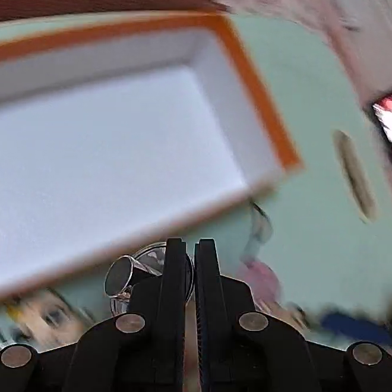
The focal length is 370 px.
[request] Work out how far point (1, 46) is from the camera's viewpoint. I need it in millimetres.
[reply] ~174 mm.
[request] Work out how far the orange box near (265, 111) is from the camera's viewpoint. I need it in millimetres.
[reply] ~244 mm.
[request] Work out how far point (389, 52) is from the camera's viewpoint. I need it in millimetres.
[reply] ~710 mm.
[request] Work out how far point (312, 42) is from the camera's viewpoint. I need it in millimetres.
[reply] ~386 mm.
[request] Work out how far point (378, 324) is from the camera's viewpoint. I need it in millimetres.
[reply] ~217 mm.
[request] Work out how far point (150, 93) is from the camera's viewpoint. I need it in millimetres.
[reply] ~273 mm.
[request] Where along the depth axis is point (118, 95), counting from the camera, in millimetres?
[reply] ~261 mm.
